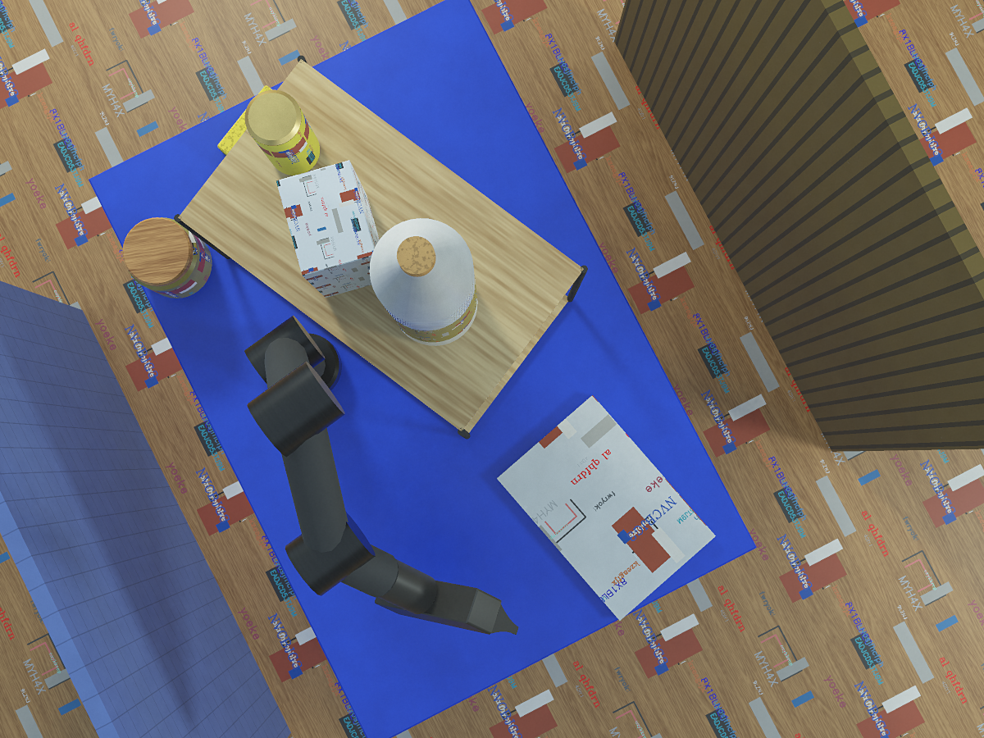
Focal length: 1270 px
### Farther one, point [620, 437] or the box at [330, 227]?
The farther one is point [620, 437].

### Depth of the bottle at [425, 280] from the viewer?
1.02 m or so.

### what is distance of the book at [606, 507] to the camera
The depth is 1.53 m.

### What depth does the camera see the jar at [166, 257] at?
Around 1.46 m.

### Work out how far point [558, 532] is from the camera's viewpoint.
Its depth is about 1.52 m.

